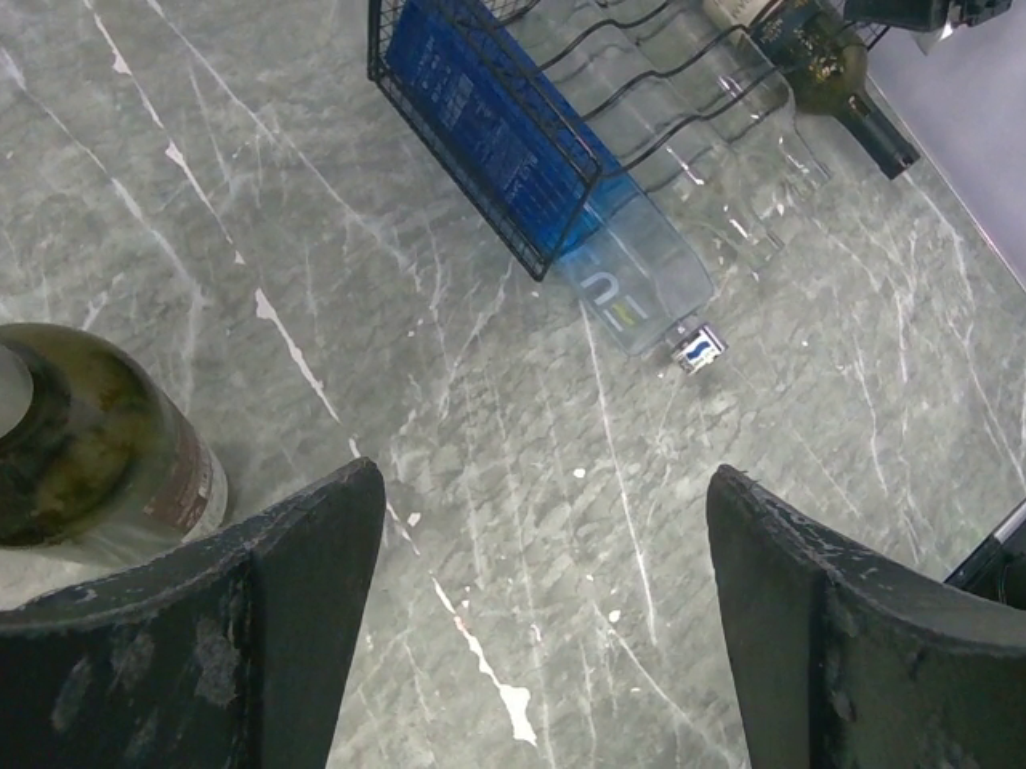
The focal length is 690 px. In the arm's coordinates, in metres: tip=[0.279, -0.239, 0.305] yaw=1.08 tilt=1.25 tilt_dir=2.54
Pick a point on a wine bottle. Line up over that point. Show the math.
Wine bottle: at (56, 463)
Spot straight below the gripper: (411, 577)
Offset right in the picture ~ -0.125 m
Offset up in the picture ~ 0.014 m
Picture right, in the arm's axes = (cos(yaw), sin(yaw)) = (cos(1.08), sin(1.08)) = (0.471, 0.882)
Picture up, in the arm's axes = (-sin(yaw), cos(yaw)) = (-0.882, 0.471)
Move = offset right * picture right + offset up * picture up = -0.125 * (0.471, 0.882) + 0.014 * (-0.882, 0.471) = (-0.071, -0.104) m
Target = tip + move = (0.279, -0.239) + (-0.071, -0.104) = (0.208, -0.343) m
Distance to move = sqrt((-0.071)**2 + (-0.104)**2) = 0.126 m
Lined up before moving (within 0.02 m)? 0.126 >= 0.02, so no
